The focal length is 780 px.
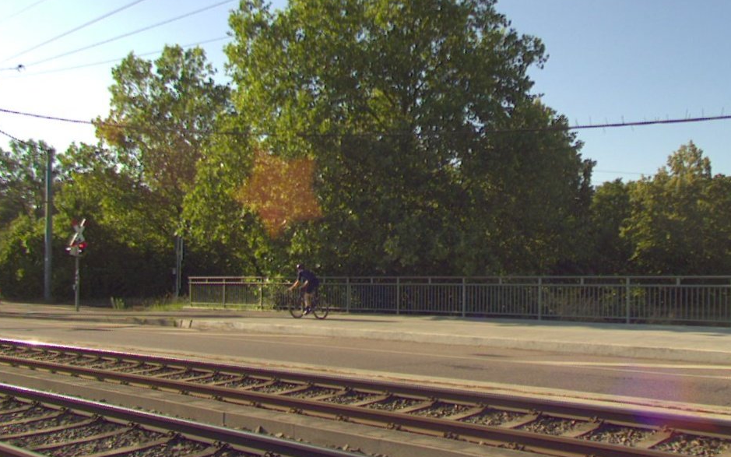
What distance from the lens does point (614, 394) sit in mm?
10875

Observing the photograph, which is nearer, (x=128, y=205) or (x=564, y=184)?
(x=564, y=184)

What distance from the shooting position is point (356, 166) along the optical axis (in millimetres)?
24930

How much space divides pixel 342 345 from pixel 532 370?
7235 mm

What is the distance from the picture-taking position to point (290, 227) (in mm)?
26378

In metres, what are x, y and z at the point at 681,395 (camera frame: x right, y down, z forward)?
(4.39, 2.25, 10.71)

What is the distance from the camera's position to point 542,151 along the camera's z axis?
25.2 m

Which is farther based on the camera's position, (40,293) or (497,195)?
(40,293)

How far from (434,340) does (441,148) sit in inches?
333

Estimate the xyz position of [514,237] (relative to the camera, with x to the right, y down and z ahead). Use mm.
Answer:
(4862, 278, 25313)

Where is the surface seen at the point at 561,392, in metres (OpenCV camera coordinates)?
(2.77, 2.25, 10.89)

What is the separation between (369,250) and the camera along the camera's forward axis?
26.2m

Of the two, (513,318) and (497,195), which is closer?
(513,318)

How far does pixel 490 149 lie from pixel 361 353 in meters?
10.4

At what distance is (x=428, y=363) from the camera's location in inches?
610

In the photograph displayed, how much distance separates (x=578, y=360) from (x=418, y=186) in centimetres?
1014

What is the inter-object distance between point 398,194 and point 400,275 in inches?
117

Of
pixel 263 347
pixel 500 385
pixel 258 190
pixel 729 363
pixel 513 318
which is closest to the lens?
pixel 500 385

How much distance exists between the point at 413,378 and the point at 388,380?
17.5 inches

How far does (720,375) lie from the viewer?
516 inches

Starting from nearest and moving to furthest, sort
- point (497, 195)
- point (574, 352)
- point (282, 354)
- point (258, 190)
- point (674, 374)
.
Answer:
point (674, 374)
point (574, 352)
point (282, 354)
point (258, 190)
point (497, 195)

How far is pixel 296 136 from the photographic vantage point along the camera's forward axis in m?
24.6

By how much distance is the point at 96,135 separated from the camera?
44.9 m
